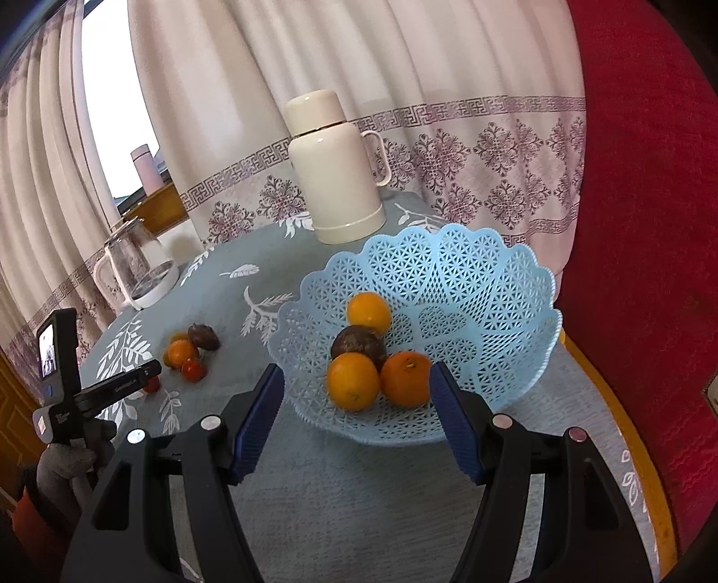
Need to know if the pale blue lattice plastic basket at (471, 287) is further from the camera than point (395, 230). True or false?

false

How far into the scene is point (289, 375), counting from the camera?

approx. 18.3 cm

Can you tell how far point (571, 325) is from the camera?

approx. 85.6 cm

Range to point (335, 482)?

approx. 14.5 cm

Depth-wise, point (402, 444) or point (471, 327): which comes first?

point (402, 444)

